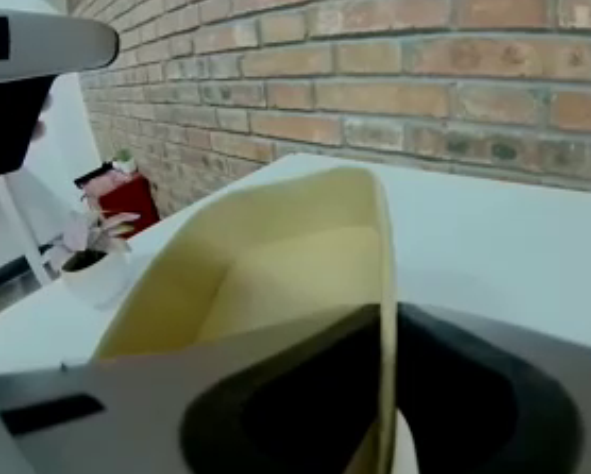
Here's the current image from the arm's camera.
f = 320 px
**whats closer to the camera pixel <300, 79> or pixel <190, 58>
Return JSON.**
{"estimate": "pixel <300, 79>"}

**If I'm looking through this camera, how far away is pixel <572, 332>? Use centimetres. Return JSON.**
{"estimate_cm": 16.7}

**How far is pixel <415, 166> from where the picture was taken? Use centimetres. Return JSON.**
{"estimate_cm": 42.2}

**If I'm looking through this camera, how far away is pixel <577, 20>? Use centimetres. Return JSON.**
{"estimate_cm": 18.7}

